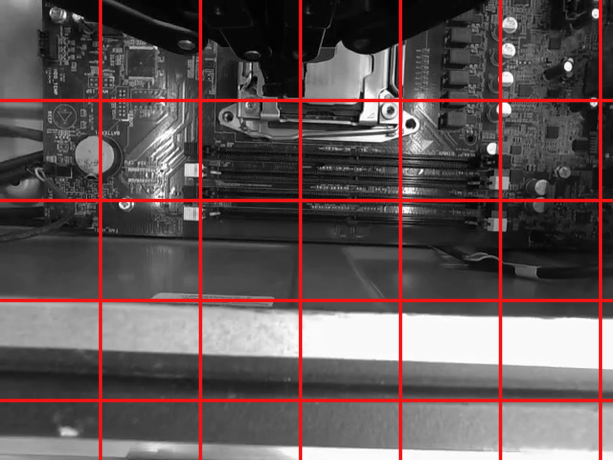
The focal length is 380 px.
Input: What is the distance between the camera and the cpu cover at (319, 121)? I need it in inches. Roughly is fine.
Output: 7 in
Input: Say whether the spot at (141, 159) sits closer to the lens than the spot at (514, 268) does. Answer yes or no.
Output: no
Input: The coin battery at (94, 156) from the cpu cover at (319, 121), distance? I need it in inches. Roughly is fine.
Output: 5 in
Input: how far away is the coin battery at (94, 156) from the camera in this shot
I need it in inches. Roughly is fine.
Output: 7 in
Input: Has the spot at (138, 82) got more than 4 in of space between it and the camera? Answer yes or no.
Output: yes
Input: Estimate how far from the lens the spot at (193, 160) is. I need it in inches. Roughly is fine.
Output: 7 in
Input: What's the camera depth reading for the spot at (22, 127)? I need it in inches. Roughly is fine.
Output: 8 in
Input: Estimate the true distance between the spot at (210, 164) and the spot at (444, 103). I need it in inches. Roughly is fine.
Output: 5 in
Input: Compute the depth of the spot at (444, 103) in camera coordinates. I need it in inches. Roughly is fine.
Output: 8 in
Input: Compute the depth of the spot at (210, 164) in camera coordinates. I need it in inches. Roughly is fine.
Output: 8 in
